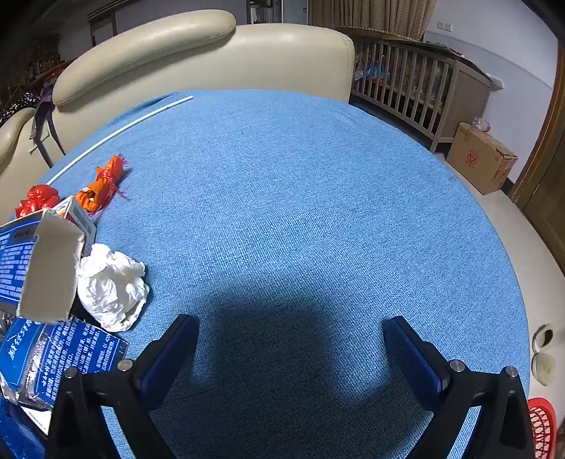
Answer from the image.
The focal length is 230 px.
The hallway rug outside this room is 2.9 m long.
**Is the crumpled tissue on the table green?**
No, the crumpled tissue is white.

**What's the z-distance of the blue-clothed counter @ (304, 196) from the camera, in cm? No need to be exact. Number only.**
16

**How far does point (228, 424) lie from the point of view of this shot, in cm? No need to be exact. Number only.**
7

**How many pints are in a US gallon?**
There are 8 pints in a US gallon.

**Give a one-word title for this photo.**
Tabletop

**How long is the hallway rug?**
The hallway rug is 2.9 m long.

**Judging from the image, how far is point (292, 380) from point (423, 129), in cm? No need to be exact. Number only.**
180

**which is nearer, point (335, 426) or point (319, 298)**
point (335, 426)

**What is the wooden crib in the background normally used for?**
It is normally used as a safe place for a baby to sleep.

